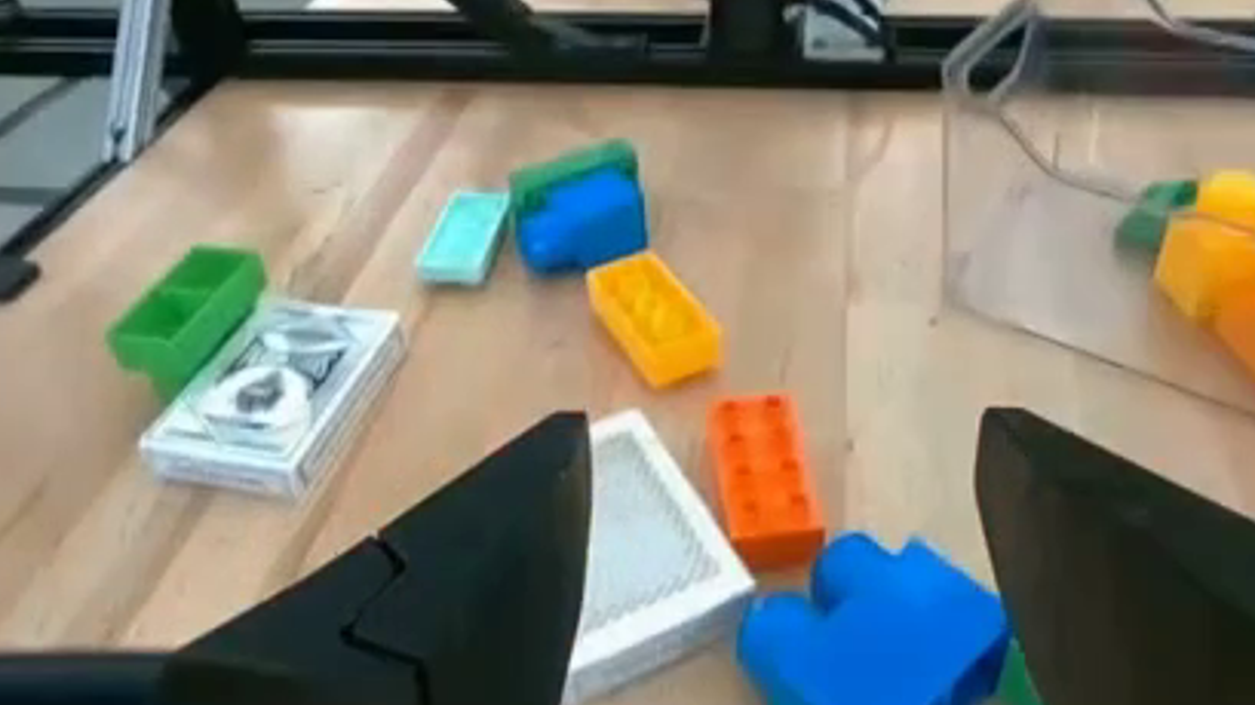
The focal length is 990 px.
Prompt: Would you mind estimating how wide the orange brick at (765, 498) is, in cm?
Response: Roughly 3.1 cm.

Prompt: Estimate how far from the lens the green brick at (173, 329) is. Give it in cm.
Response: Roughly 41.5 cm.

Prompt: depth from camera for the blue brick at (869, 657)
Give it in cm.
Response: Roughly 27.3 cm.

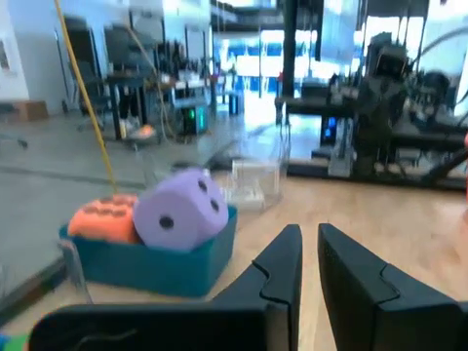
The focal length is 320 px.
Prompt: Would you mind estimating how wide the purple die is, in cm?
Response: Roughly 10.5 cm.

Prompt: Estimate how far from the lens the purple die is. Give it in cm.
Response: Roughly 33.8 cm.

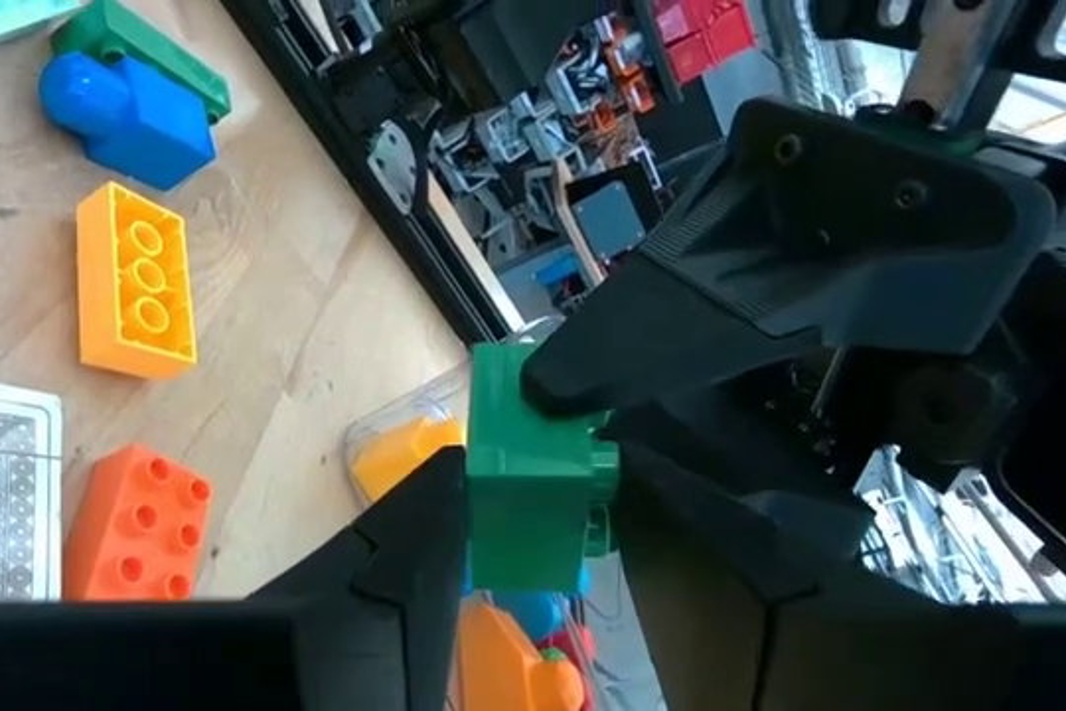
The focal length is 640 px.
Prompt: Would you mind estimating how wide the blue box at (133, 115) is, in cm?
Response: Roughly 4.4 cm.

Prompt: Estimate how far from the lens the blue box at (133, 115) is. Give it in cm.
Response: Roughly 24.0 cm.

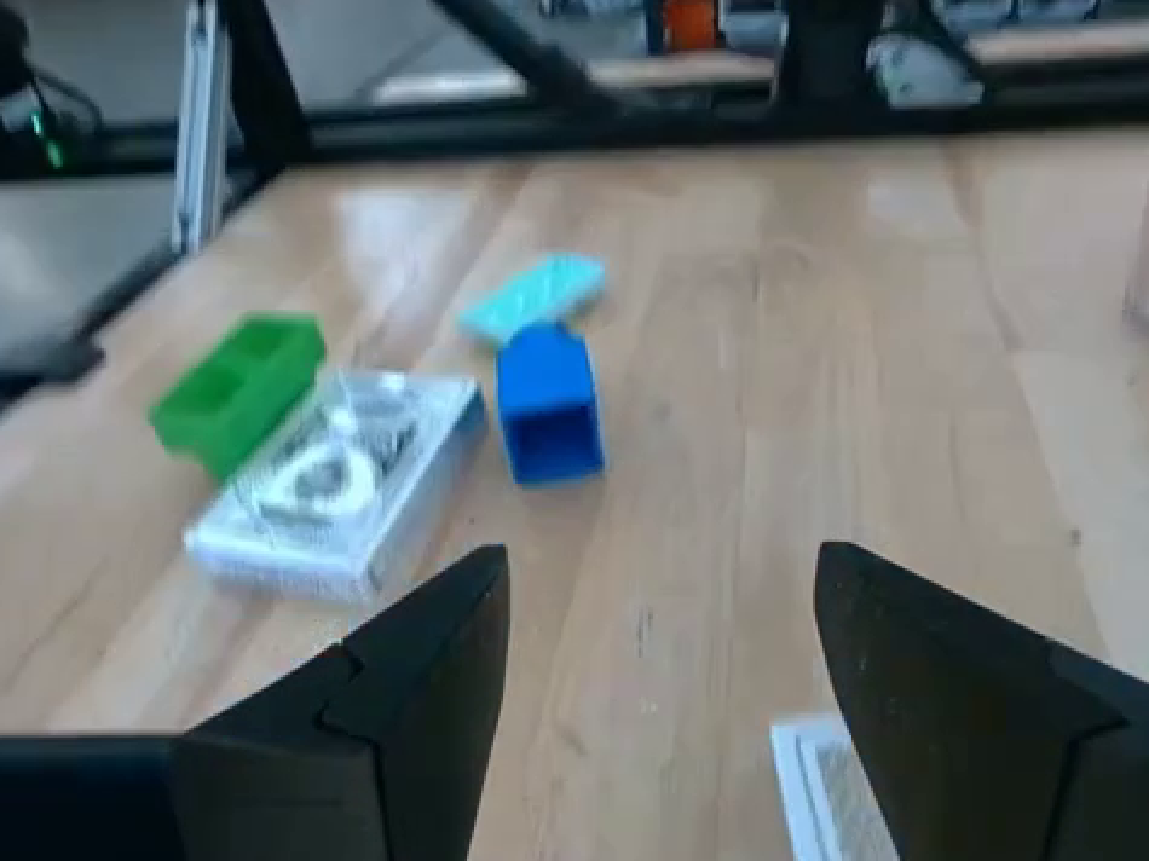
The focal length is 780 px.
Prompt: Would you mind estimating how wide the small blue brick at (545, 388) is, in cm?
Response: Roughly 3.1 cm.

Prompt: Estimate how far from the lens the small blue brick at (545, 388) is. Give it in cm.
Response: Roughly 25.6 cm.

